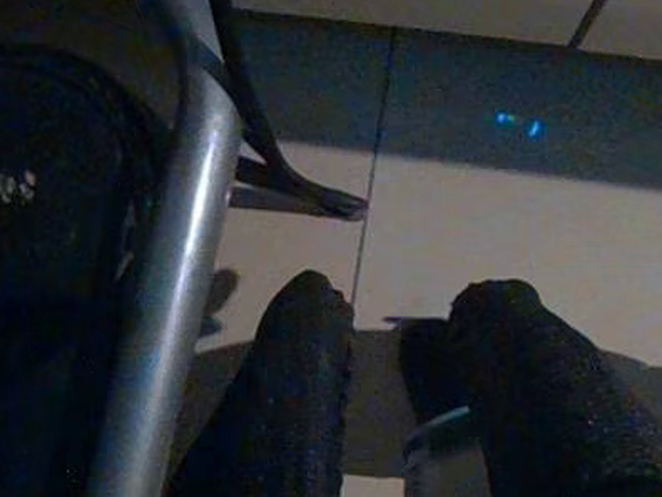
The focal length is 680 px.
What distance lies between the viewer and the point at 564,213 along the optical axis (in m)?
0.623

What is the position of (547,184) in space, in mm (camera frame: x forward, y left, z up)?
(626, -201, 59)

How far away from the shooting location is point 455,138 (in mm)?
641

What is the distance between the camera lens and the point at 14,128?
283 millimetres

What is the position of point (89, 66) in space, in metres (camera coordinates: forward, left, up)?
(0.287, 0.100, 0.076)

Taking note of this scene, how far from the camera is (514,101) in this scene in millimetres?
638

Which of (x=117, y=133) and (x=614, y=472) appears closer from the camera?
(x=614, y=472)

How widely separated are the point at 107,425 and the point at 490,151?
487 mm

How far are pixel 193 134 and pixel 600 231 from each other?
1.564ft

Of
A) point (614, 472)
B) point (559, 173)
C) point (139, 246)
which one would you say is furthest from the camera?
point (559, 173)

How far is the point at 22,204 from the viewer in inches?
11.05

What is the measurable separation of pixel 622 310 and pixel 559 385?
1.957 feet

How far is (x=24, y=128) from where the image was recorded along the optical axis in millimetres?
282

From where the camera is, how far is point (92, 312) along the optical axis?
0.881 feet

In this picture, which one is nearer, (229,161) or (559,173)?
(229,161)

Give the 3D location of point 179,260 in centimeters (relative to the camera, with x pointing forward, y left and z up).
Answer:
(24.4, 5.4, -0.4)

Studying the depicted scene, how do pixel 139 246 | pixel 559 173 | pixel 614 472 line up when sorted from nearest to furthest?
pixel 614 472
pixel 139 246
pixel 559 173

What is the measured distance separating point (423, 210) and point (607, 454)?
1.919 ft

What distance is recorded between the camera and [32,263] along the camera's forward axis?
277 mm

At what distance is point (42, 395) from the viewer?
26.6 centimetres

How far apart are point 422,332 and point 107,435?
1.412ft

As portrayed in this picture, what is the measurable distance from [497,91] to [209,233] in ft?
1.510

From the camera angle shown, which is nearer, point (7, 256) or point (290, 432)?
point (290, 432)
